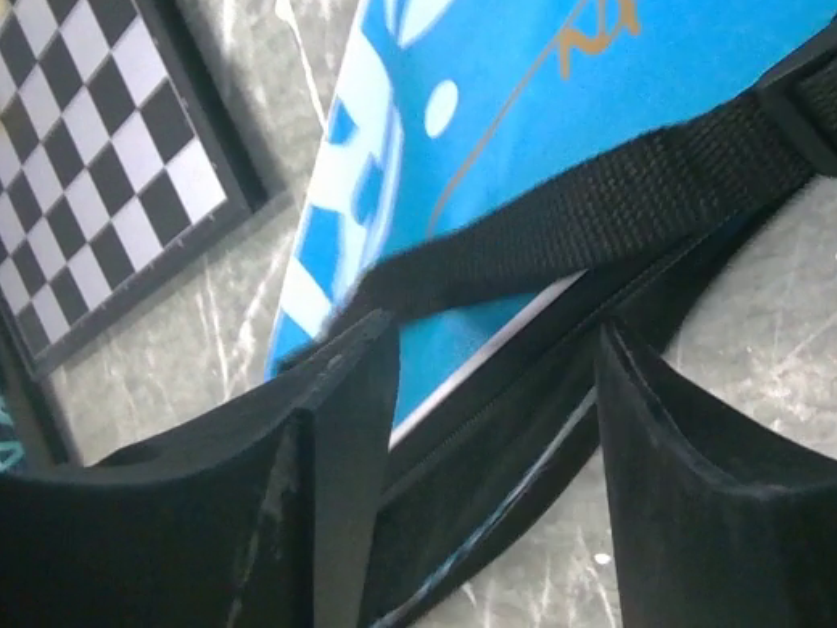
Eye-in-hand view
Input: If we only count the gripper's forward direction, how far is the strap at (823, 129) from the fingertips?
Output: about 2.6 centimeters
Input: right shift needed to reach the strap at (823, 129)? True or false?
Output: true
